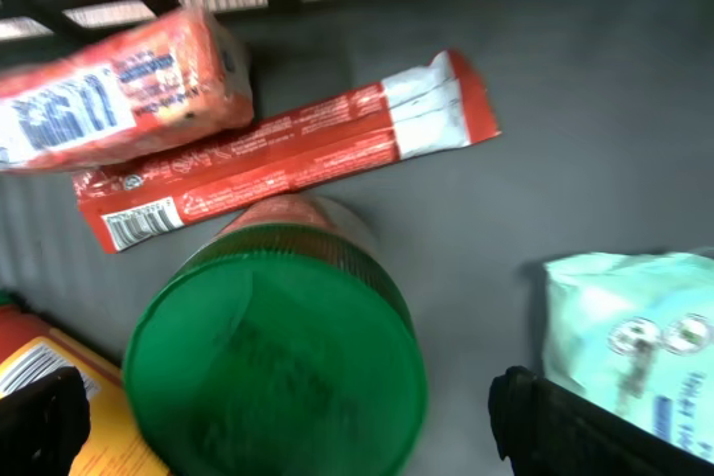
Estimate how far from the lens the barcode at (143,222) is. No need to be exact. Answer: 6 inches
